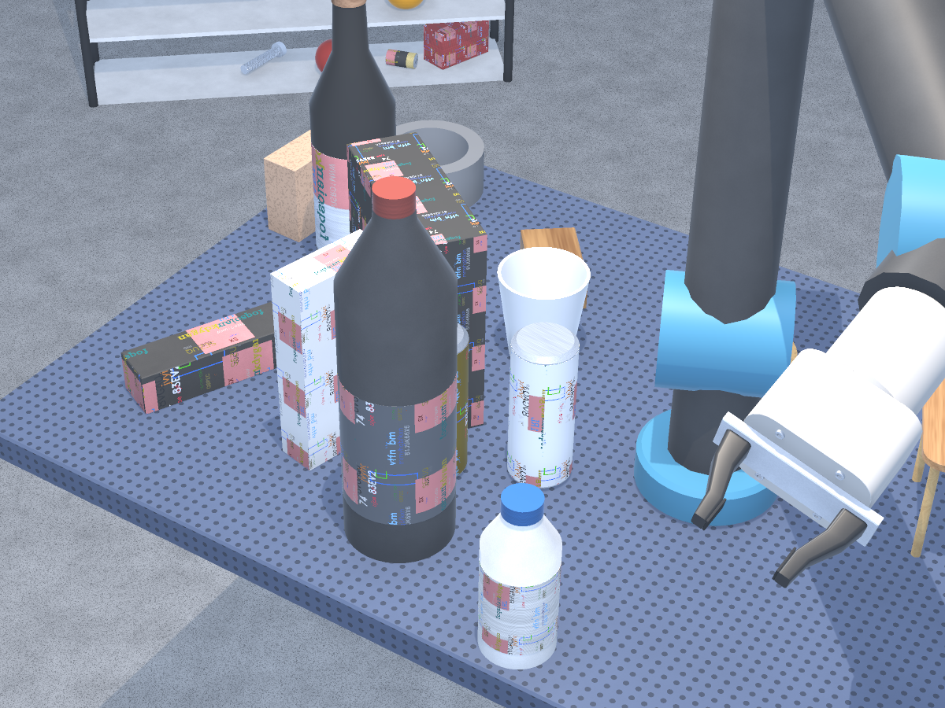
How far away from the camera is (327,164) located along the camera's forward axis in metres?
1.537

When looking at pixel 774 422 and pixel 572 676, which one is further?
pixel 572 676

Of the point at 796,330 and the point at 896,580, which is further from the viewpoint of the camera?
the point at 796,330

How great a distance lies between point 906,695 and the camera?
4.065 ft

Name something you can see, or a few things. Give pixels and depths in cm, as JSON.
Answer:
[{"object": "box", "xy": [201, 359], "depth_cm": 148.0}, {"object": "bottle", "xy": [519, 581], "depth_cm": 120.1}]

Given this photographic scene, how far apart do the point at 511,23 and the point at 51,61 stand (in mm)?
972

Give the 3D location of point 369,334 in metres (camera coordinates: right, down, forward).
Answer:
(-0.071, -0.013, 1.212)

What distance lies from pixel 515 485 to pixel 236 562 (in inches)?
10.77

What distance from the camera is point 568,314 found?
1.494 m

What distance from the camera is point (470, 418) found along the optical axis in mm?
1463

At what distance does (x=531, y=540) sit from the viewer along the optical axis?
1.194 metres

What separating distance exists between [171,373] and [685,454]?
43.7 cm

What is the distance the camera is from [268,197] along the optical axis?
5.527 feet

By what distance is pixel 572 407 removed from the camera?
137.2 centimetres

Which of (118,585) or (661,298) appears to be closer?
(661,298)

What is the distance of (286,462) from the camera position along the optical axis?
1.433m

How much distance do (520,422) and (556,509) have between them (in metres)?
0.078

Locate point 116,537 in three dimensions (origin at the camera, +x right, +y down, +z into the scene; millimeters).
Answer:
(-513, 265, 2511)
